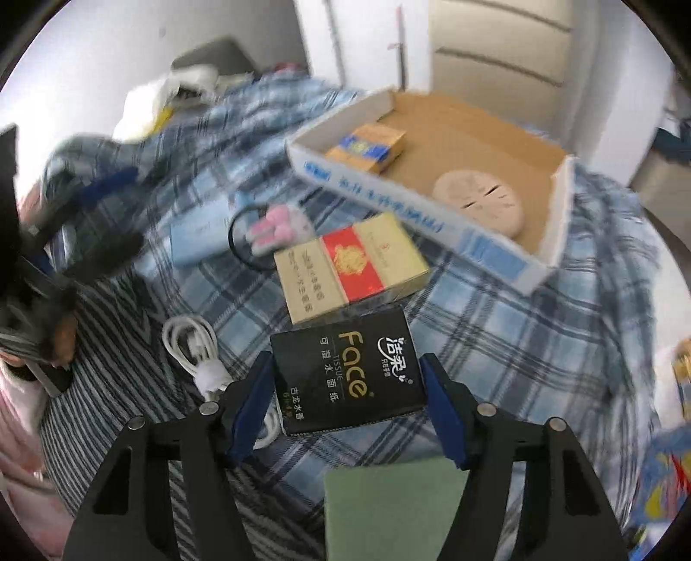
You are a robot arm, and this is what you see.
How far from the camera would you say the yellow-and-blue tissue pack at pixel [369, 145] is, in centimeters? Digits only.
23.2
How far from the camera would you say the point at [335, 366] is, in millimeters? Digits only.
108
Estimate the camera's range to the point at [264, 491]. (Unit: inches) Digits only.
4.8
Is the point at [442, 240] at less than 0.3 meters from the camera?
Yep
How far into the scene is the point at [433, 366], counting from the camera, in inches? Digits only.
3.8
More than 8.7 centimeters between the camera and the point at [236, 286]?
Yep
